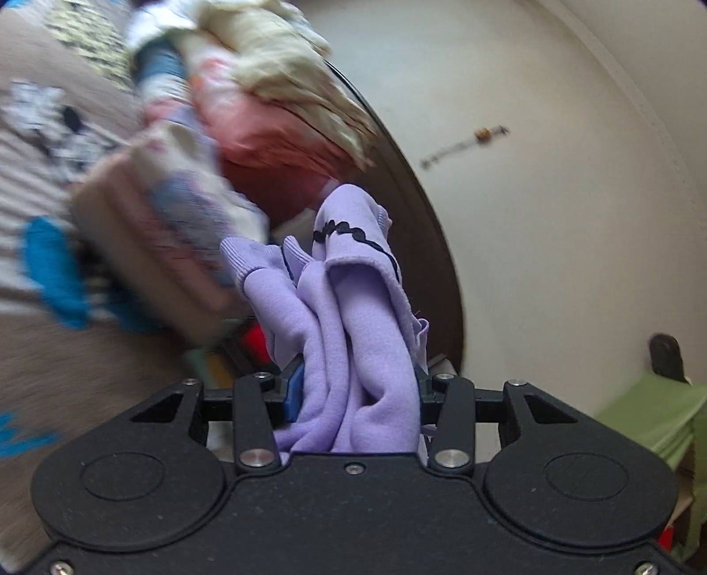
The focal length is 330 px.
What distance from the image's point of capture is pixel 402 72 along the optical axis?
117.2 cm

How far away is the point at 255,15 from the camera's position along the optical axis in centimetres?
53.9

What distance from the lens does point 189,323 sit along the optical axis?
342 mm

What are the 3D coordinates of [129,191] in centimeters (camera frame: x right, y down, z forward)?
(-21.4, -8.9, 24.9)

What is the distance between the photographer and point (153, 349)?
0.327 meters

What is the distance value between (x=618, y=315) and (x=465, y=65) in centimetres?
124.6

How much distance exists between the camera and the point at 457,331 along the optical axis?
1.043 metres

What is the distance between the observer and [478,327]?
1.078 metres

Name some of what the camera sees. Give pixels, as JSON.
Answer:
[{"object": "bunched lilac sweatshirt", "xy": [349, 354]}]

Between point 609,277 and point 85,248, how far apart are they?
5.021 ft

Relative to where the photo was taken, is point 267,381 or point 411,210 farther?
point 411,210

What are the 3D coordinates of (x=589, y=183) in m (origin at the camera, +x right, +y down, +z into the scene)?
(0.971, -0.422, 1.073)

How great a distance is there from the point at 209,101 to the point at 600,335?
1.465 m

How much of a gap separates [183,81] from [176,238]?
494 mm

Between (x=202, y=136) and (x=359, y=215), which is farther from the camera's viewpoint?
(x=202, y=136)

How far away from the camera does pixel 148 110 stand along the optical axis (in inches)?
18.83

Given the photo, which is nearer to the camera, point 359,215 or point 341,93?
point 359,215

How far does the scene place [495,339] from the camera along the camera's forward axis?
1.073m
